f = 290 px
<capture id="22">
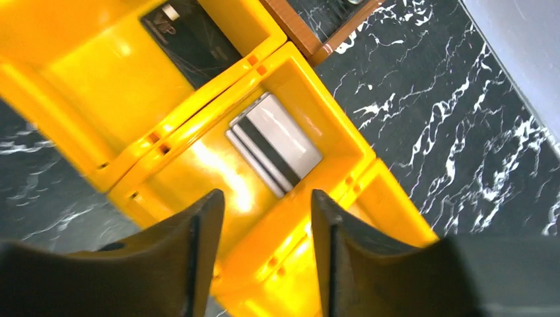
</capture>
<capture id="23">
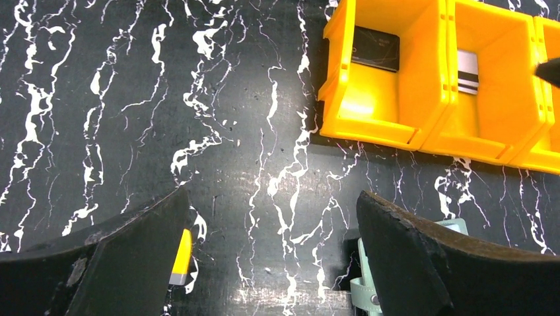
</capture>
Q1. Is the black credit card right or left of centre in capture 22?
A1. left

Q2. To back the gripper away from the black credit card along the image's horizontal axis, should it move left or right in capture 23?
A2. left

